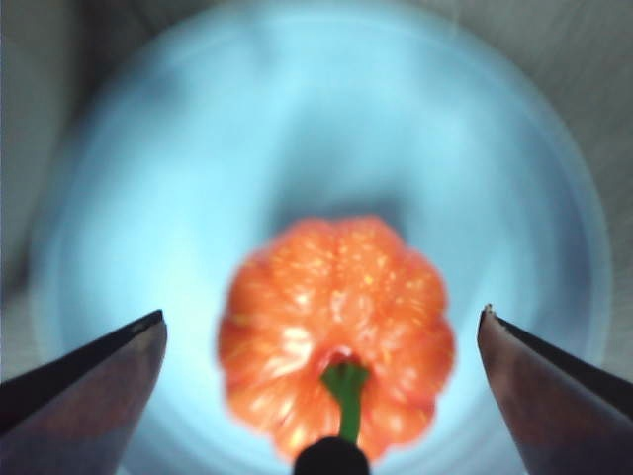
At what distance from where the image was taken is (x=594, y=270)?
0.16 metres

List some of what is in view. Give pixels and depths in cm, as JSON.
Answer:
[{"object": "blue plate", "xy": [149, 178], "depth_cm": 17.9}, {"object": "orange pumpkin", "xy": [335, 332], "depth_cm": 12.9}]

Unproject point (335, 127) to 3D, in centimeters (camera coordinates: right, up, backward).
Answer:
(0.5, 4.4, -18.0)

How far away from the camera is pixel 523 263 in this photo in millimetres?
177

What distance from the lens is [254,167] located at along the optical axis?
0.18 metres

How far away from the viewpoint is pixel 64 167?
162mm

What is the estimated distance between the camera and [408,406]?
5.22 inches

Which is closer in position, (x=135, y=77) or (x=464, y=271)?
(x=135, y=77)

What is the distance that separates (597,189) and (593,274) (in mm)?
41

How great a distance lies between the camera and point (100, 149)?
0.17 metres

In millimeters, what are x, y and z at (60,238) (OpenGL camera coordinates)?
(-100, -1, -171)

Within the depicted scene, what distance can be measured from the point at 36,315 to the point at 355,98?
6.39 inches

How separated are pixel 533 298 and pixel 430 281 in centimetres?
6.8

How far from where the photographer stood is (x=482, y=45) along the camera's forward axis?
0.18 metres

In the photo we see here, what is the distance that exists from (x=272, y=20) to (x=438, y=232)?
0.332 ft

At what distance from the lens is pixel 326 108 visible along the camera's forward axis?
178 millimetres

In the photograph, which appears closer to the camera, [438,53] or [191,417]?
[438,53]

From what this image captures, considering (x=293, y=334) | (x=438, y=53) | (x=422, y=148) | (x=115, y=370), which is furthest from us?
(x=422, y=148)
